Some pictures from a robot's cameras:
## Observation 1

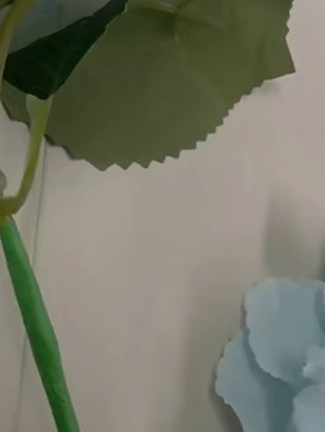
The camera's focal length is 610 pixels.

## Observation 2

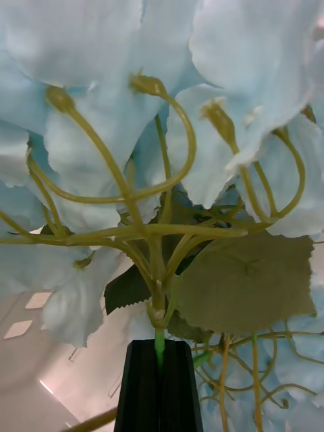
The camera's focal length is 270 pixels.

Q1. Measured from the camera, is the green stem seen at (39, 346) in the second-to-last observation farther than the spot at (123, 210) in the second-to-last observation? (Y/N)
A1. N

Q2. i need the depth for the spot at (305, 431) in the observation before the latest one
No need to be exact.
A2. 6 inches

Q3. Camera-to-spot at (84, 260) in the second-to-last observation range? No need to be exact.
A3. 6 inches

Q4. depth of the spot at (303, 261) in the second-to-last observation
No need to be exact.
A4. 8 inches

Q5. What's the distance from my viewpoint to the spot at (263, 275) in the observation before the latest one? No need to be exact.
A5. 7 inches

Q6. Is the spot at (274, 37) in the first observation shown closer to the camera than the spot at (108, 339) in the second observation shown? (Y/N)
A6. Y

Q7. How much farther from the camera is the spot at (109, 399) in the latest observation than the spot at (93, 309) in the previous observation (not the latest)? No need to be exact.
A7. 3 inches

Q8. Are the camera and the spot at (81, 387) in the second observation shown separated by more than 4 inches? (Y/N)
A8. Y

